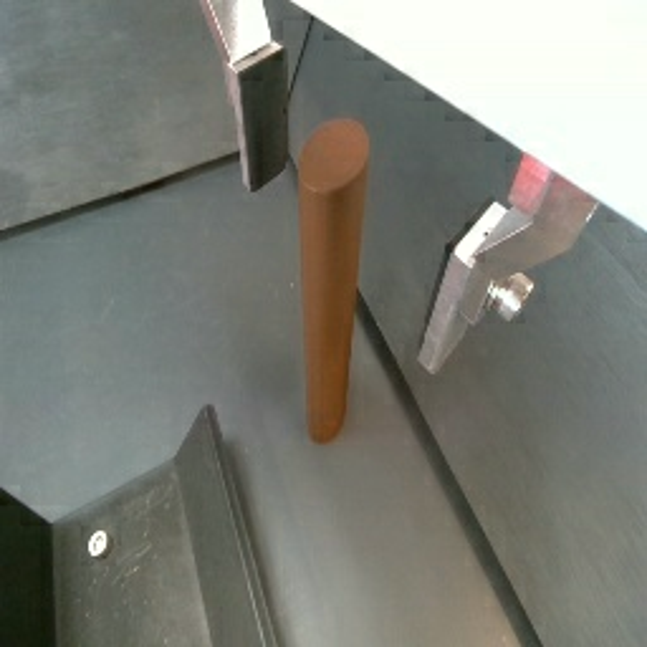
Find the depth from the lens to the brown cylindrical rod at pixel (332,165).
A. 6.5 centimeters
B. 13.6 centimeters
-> B
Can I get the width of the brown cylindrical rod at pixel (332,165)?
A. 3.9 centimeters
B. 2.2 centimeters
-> B
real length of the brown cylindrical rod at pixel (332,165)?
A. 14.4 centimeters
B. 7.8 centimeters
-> A
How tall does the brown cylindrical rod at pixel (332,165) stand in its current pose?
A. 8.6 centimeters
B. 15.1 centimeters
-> B
